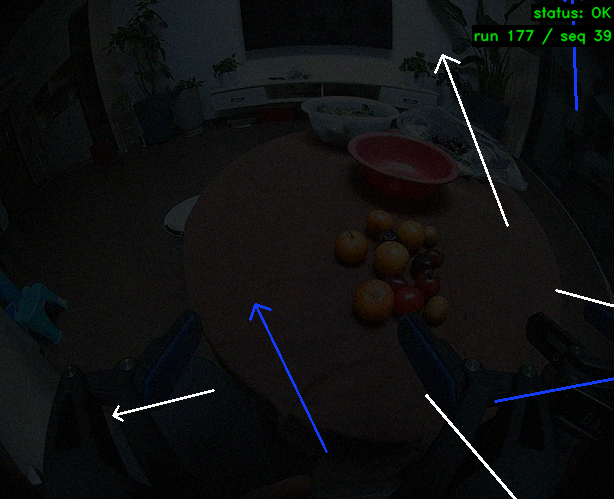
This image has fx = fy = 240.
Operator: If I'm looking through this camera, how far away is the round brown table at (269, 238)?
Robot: 0.310 m
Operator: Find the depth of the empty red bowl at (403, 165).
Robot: 0.423 m
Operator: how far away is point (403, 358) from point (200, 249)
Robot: 0.278 m
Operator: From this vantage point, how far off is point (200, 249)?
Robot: 0.302 m
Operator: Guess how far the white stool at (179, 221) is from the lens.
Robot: 0.625 m
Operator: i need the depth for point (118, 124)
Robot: 1.850 m
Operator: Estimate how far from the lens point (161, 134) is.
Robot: 1.936 m
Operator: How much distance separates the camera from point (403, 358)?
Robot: 0.191 m
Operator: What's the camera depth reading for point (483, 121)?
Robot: 1.454 m
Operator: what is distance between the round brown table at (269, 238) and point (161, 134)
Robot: 2.414 m
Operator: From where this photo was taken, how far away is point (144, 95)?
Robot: 1.691 m
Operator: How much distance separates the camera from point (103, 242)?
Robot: 1.082 m
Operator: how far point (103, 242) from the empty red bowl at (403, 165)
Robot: 1.555 m
